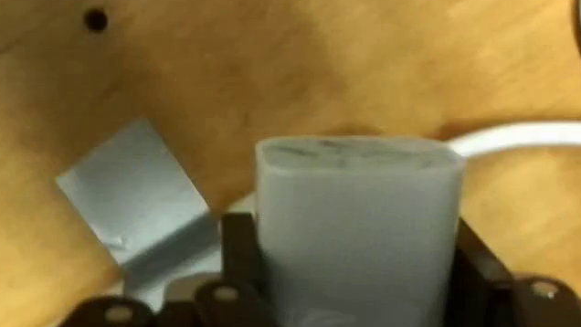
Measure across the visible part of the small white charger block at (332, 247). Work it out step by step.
Physical span: about 4.1 cm
Opposite edges: (261, 247), (453, 247)
Apparent span = 453 - 261 = 192 px
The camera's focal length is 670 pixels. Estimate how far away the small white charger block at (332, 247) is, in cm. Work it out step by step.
Distance from the camera = focal length * physical span / apparent span = 670 * 4.1 / 192 = 14.3 cm
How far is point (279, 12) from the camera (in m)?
0.264
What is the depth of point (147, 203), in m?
0.284
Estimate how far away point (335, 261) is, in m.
0.144
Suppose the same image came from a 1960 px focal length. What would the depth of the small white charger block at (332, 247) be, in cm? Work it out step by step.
Distance from the camera = focal length * physical span / apparent span = 1960 * 4.1 / 192 = 41.9 cm
